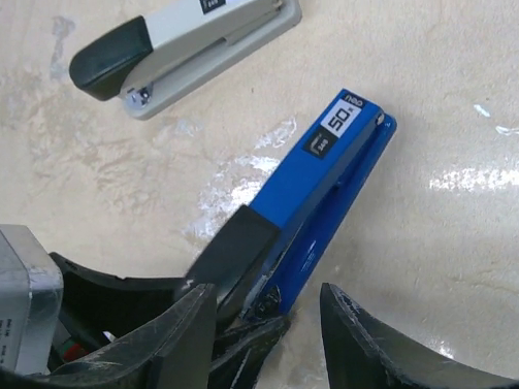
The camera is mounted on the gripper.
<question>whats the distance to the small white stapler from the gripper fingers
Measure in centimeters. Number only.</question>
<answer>18</answer>
